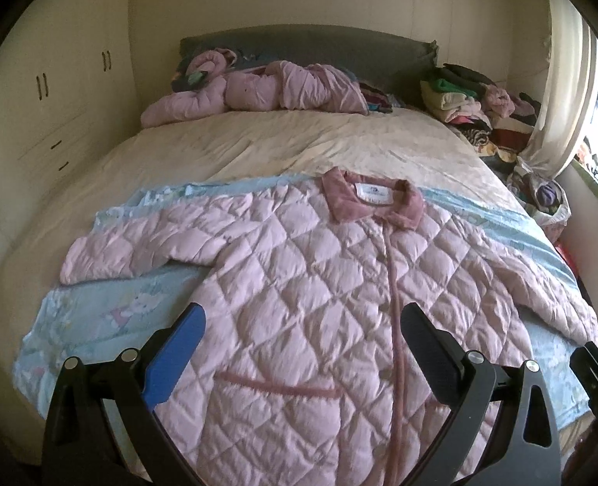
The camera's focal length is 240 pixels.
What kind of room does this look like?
It looks like a bedroom.
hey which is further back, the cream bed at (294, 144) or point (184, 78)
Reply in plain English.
In terms of distance to the camera, between the cream bed at (294, 144) and point (184, 78) the larger belongs to point (184, 78).
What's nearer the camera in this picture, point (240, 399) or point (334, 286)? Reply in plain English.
Depth-wise, of point (240, 399) and point (334, 286), the nearer is point (240, 399).
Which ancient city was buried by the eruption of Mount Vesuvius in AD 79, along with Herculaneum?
Pompeii was buried by that eruption.
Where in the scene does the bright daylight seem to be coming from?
It seems to come from the window on the right, by the curtain.
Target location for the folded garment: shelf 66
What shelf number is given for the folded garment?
The folded garment should go on shelf 66.
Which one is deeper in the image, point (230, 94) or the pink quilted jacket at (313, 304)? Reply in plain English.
Of the pink quilted jacket at (313, 304) and point (230, 94), the camera is farther from point (230, 94).
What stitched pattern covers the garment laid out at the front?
A diamond quilted pattern
